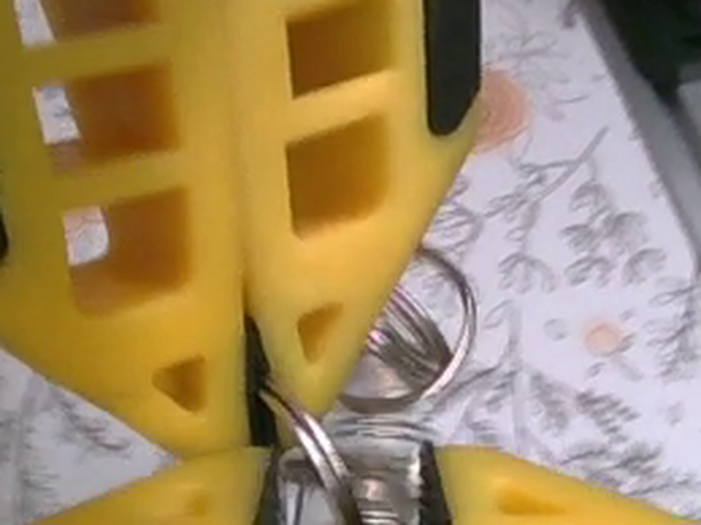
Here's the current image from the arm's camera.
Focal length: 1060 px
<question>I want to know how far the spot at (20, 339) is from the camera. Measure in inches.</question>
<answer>Roughly 3.4 in</answer>
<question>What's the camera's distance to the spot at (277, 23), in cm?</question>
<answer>Roughly 8.5 cm</answer>
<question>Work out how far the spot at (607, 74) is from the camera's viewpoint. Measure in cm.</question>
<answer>Roughly 36.8 cm</answer>
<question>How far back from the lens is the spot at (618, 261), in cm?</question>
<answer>Roughly 32.7 cm</answer>
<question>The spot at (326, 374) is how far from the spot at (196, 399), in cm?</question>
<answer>Roughly 1.3 cm</answer>
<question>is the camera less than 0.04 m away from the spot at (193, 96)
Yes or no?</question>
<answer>No</answer>
